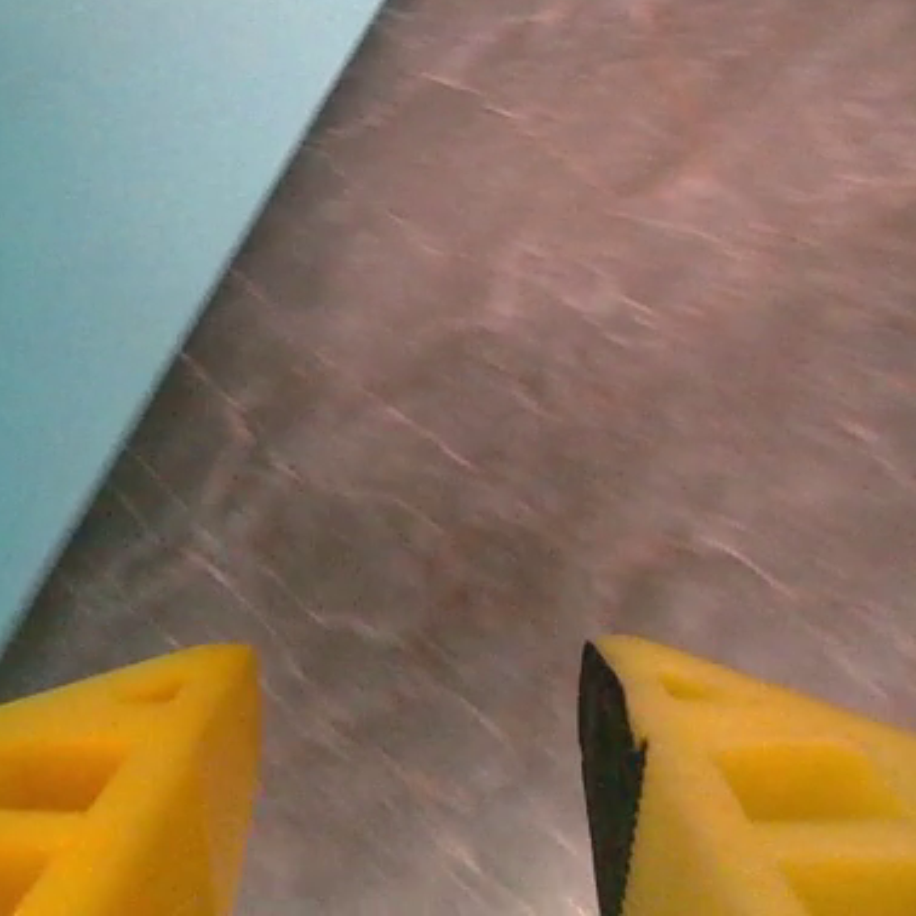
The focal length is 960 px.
The forward distance from the fingertips along the gripper's pointing direction to the paper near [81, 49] is 8.3 cm.
From the wrist cam's viewpoint, getting the tool on the paper means going up.
Laterally, the paper lies away from the gripper tips by 5.1 cm left.
